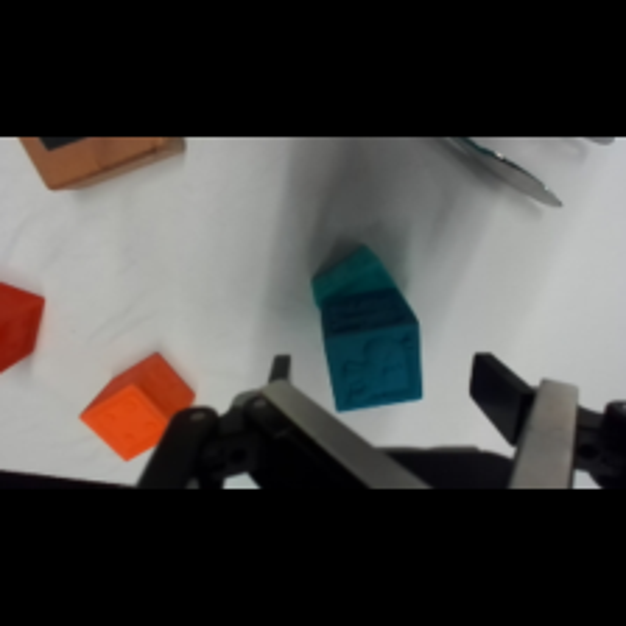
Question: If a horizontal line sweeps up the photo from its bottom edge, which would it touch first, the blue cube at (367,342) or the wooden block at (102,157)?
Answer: the blue cube

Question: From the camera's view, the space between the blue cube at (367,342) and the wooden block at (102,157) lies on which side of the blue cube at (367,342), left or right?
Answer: left

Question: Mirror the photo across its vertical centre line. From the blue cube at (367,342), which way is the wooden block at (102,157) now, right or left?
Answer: right

